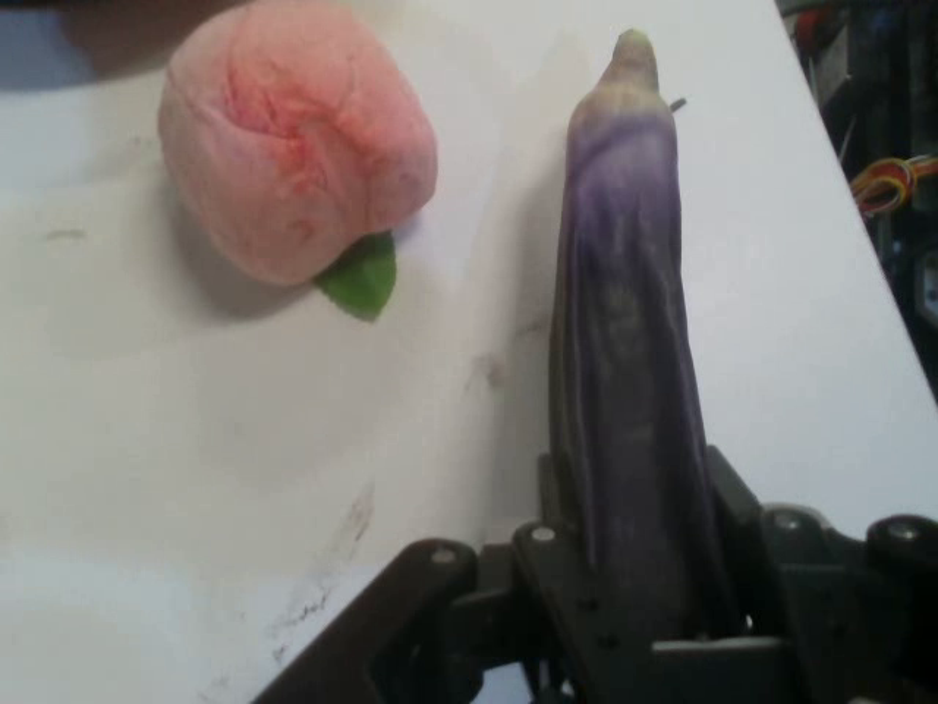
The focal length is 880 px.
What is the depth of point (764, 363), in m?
0.267
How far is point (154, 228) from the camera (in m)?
0.261
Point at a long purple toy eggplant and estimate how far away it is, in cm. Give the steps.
Location: (626, 424)
Opposite edges: (552, 349), (686, 331)
Span in the image = sqrt((686 - 552)^2 + (349 - 331)^2) = 135 px
Real span: about 2.7 cm
Distance from the camera = focal length * real span / span in the image = 880 * 2.7 / 135 = 17.6 cm
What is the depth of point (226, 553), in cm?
23.9
